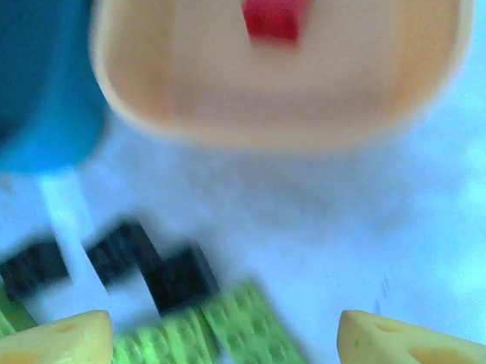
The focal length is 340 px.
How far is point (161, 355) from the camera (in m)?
0.183
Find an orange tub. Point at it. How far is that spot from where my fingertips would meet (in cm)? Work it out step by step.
Where the fingertips would meet: at (226, 327), depth ≈ 9.3 cm
Orange tub: at (362, 92), depth ≈ 19.6 cm
Forward = object depth - fingertip depth = 19.6 - 9.3 = 10.3 cm
Right of the fingertips ≈ 8.0 cm
Down from the fingertips ≈ -9.7 cm
Straight-line distance = sqrt(forward^2 + right^2 + down^2) = sqrt(10.3^2 + 8.0^2 + (-9.7)^2) = 16.3 cm
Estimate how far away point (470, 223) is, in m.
0.178
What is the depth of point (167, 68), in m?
0.214
